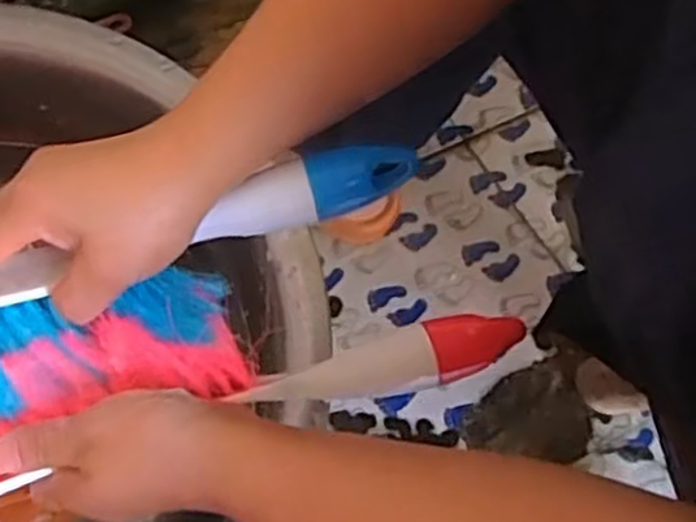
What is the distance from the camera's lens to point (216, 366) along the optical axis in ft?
1.294

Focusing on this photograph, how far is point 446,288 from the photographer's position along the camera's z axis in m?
0.772

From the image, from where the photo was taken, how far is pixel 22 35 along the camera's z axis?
0.653 meters

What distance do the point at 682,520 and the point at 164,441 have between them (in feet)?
0.629

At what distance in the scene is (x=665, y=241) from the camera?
0.259 meters

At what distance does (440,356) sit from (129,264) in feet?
0.517

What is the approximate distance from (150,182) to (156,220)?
1.7 cm

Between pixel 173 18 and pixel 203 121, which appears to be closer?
pixel 203 121

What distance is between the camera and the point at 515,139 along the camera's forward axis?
0.856 m

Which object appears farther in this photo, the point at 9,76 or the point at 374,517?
the point at 9,76

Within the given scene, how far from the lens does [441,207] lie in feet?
2.661

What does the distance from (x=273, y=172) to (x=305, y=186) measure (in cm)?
1.6

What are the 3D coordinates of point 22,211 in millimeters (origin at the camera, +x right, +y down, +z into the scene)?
(-138, -21, 346)

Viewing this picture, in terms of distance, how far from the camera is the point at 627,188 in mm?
267

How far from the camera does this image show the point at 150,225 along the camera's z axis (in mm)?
354

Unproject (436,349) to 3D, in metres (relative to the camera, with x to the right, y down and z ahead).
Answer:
(0.042, 0.043, 0.420)

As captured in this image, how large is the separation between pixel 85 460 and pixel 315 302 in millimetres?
241

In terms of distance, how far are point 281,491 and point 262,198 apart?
0.129 meters

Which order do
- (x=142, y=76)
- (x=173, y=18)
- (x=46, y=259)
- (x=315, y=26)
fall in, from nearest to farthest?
(x=315, y=26) < (x=46, y=259) < (x=142, y=76) < (x=173, y=18)

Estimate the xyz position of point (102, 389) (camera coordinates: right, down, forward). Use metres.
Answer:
(-0.114, 0.059, 0.383)

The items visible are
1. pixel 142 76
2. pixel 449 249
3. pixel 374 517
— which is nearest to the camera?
pixel 374 517

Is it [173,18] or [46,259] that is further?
[173,18]

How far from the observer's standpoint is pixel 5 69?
2.195 feet
